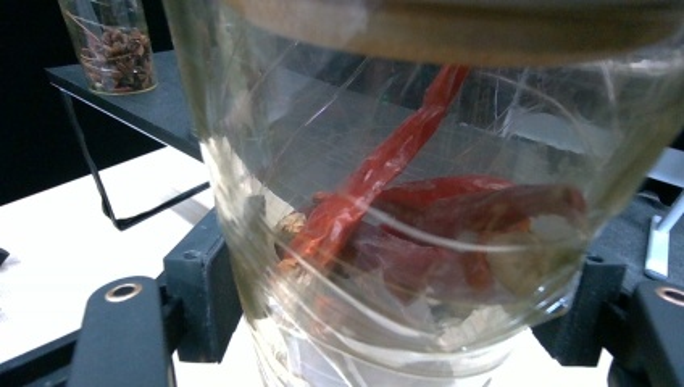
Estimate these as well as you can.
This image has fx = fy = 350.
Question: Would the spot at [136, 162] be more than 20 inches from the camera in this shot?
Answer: yes

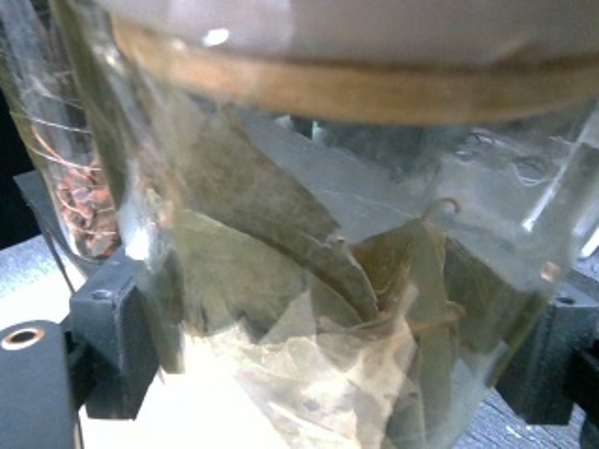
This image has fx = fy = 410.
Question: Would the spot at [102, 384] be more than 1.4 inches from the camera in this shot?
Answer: yes

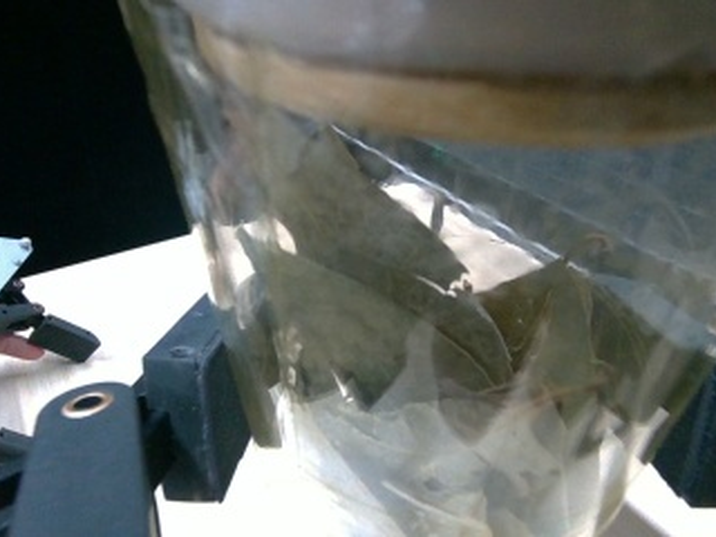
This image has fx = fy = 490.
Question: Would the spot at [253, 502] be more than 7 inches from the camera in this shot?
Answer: yes

